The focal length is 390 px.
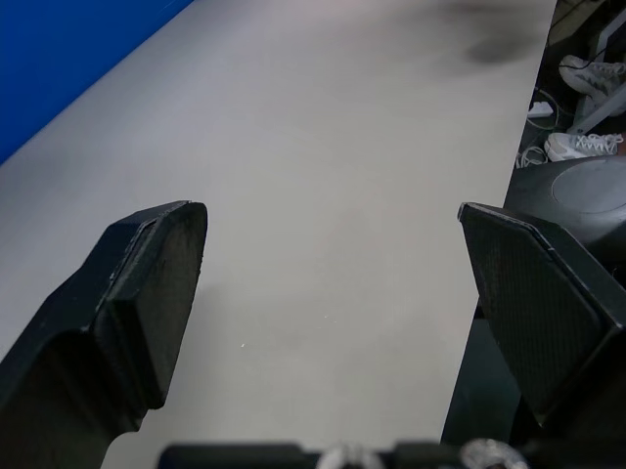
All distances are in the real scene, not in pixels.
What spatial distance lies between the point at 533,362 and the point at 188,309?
69 millimetres

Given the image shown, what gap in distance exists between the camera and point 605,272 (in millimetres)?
63

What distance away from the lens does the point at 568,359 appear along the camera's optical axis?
6.1cm

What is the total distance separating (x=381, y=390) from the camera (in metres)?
0.131

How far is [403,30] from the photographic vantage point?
25.7cm

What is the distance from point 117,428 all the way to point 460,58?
0.891 feet

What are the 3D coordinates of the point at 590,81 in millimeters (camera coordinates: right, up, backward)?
(873, 461, -1187)

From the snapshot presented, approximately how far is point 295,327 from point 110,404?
0.261 feet

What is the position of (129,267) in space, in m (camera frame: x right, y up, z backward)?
(-0.029, -0.006, -0.062)

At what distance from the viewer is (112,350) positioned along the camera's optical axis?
2.24 inches

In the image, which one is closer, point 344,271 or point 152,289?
point 152,289

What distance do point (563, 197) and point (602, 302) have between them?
290mm

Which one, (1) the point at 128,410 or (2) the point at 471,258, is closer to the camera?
(1) the point at 128,410

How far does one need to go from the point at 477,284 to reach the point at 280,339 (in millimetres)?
70

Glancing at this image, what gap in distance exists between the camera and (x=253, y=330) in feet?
0.429

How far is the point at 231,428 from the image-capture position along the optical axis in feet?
0.361

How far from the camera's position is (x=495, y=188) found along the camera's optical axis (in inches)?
7.60

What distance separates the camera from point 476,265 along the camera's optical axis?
90 millimetres

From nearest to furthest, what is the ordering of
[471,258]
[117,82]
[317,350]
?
[471,258]
[317,350]
[117,82]

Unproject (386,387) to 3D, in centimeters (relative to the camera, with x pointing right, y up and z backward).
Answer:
(2.6, -5.4, -13.2)

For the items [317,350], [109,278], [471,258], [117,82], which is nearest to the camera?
[109,278]

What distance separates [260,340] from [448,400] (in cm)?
6.8

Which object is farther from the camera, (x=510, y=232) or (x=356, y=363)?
(x=356, y=363)
